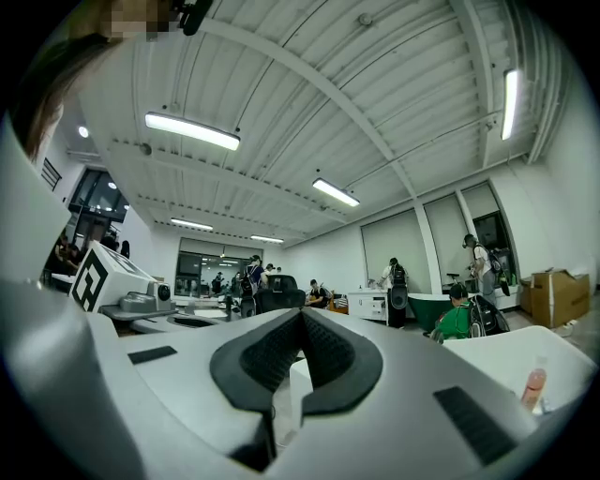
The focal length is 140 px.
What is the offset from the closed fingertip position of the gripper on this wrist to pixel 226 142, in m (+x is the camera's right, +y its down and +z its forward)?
(-0.879, -1.186, 1.243)

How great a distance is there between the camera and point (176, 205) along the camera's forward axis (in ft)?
10.133

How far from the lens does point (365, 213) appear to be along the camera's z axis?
3.627 m

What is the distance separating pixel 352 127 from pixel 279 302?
2336 millimetres

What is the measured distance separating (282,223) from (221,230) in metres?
2.239

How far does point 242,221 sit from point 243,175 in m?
2.010

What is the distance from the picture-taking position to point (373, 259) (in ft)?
11.716

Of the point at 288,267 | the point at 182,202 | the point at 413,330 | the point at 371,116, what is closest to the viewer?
the point at 371,116

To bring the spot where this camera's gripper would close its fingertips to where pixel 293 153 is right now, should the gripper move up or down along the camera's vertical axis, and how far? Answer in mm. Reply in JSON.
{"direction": "up", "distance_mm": 1376}

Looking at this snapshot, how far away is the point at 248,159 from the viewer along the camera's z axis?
6.761 ft

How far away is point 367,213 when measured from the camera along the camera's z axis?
3.580 m

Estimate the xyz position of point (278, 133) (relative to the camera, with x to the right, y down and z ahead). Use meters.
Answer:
(-0.318, -1.435, 1.656)

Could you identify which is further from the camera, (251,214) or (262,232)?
(262,232)

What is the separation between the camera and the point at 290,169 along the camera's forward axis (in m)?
2.315

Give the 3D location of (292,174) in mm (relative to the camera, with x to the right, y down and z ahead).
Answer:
(-187, -1170, 2450)

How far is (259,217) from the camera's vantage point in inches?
160.65

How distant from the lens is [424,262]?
257.6cm

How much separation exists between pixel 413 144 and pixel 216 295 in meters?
6.814

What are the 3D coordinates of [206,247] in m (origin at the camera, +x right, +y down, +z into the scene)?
(-3.590, 0.343, 4.732)

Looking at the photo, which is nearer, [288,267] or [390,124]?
[390,124]

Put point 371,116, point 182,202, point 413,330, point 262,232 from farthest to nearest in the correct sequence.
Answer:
point 262,232 > point 182,202 > point 413,330 > point 371,116

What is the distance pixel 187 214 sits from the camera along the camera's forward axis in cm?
329.6

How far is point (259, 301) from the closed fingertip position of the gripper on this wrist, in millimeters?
1508

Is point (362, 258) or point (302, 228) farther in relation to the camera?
point (302, 228)

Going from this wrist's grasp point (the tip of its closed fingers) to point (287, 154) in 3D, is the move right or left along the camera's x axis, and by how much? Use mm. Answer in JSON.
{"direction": "left", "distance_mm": 225}

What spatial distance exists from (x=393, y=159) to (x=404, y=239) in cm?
205.7

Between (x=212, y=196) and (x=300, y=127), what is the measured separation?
8.282 ft
